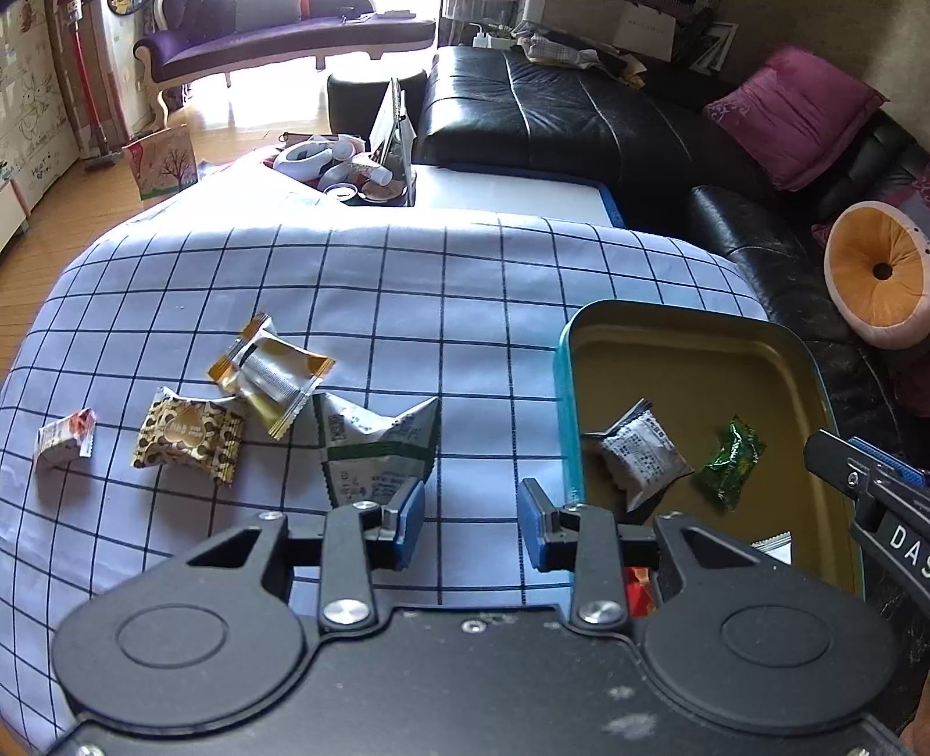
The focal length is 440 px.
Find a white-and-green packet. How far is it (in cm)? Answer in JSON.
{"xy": [377, 448], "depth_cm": 18.8}
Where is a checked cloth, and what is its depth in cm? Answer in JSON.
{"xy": [407, 280], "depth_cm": 27.4}
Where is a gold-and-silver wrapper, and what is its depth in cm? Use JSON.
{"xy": [274, 374], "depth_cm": 21.8}
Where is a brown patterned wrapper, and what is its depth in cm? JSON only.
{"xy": [188, 434], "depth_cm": 19.1}
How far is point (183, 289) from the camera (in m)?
0.250
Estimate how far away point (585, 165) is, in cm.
95.4
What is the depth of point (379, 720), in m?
0.039
